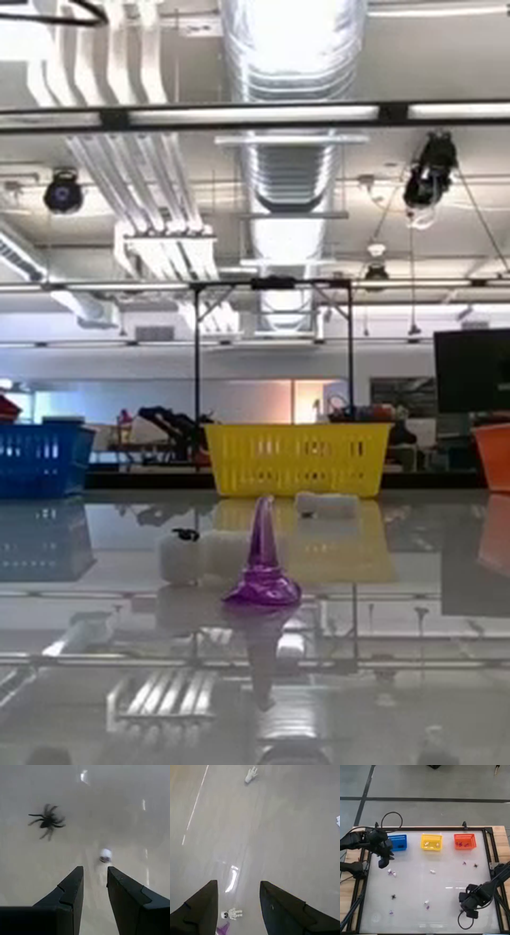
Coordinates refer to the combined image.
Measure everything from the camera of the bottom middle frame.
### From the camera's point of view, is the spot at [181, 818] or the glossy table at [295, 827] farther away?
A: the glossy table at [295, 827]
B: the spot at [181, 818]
A

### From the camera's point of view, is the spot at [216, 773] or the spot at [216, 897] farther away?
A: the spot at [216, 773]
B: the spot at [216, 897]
A

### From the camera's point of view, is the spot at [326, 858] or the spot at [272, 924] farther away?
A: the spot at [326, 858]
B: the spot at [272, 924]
A

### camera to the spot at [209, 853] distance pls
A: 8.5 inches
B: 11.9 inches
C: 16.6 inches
B

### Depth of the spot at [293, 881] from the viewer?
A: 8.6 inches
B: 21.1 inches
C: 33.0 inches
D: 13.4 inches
D

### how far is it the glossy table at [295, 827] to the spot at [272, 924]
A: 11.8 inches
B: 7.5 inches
A

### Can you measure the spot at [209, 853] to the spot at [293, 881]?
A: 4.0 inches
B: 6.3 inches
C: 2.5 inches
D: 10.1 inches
B

